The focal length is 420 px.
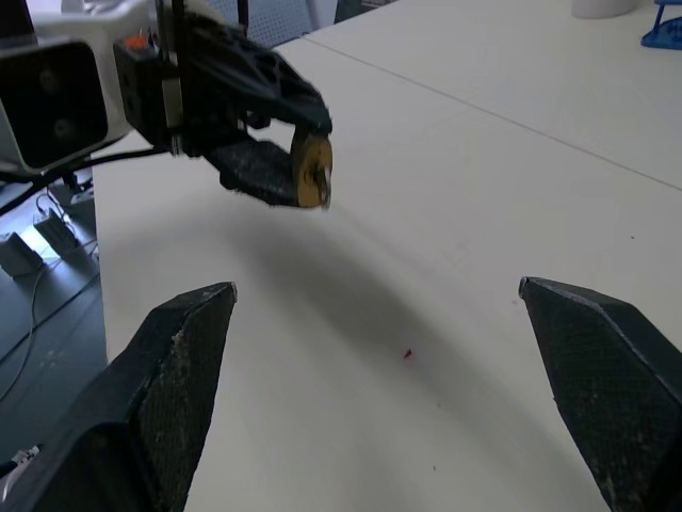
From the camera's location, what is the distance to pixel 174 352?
67mm

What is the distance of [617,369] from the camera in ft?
0.220

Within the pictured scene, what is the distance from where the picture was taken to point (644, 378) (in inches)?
2.40

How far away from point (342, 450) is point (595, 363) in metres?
0.136

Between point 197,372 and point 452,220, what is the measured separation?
229mm

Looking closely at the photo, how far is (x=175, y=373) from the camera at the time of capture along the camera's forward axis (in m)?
0.067

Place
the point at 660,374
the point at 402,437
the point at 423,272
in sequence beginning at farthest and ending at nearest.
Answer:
1. the point at 423,272
2. the point at 402,437
3. the point at 660,374

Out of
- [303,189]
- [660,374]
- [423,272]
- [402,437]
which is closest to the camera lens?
[660,374]

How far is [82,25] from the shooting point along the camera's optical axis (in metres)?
0.159

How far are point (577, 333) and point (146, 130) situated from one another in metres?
0.165

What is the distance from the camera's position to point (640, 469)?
62mm

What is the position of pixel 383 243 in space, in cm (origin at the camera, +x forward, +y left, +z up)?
(27.5, -3.1, 0.8)

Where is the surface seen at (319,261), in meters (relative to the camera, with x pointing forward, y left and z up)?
(0.275, 0.011, -0.004)

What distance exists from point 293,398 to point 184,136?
5.20 inches

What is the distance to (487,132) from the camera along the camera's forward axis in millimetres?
345

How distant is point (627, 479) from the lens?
0.065 m

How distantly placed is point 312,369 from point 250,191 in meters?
0.104

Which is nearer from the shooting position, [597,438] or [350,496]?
[597,438]

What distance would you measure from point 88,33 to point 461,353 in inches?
8.29

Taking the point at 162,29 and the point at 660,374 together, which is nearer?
the point at 660,374

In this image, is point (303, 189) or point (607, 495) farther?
point (303, 189)

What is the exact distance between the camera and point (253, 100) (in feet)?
0.453

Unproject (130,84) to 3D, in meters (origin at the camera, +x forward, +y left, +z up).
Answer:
(0.163, 0.081, 0.067)
